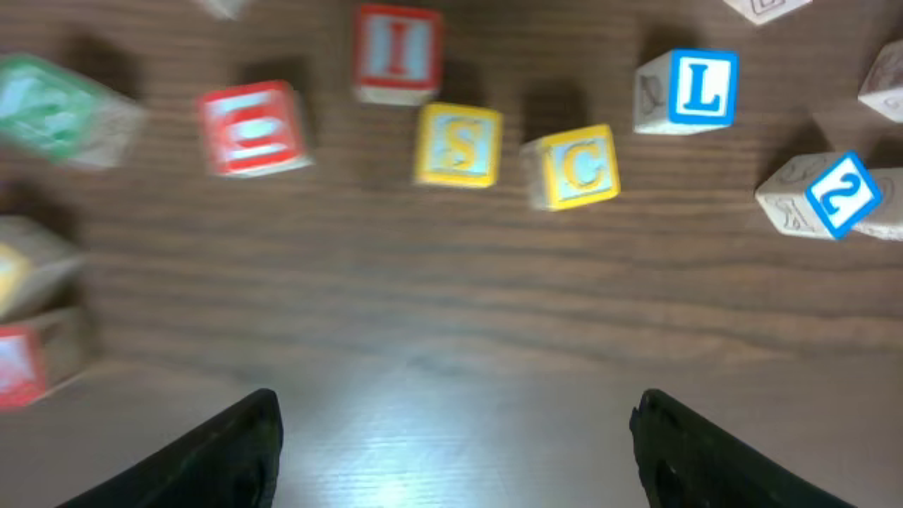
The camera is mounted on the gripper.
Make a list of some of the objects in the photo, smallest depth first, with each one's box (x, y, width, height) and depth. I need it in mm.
1. wooden letter block: [0, 54, 145, 115]; 161 mm
2. wooden letter block: [200, 80, 113, 98]; 170 mm
3. wooden letter block: [354, 4, 88, 102]; 173 mm
4. wooden letter block: [0, 216, 82, 104]; 174 mm
5. wooden letter block: [0, 309, 95, 99]; 175 mm
6. wooden letter block: [416, 103, 86, 85]; 180 mm
7. wooden letter block: [521, 124, 98, 86]; 186 mm
8. wooden letter block: [635, 49, 104, 86]; 188 mm
9. wooden letter block: [755, 152, 127, 88]; 202 mm

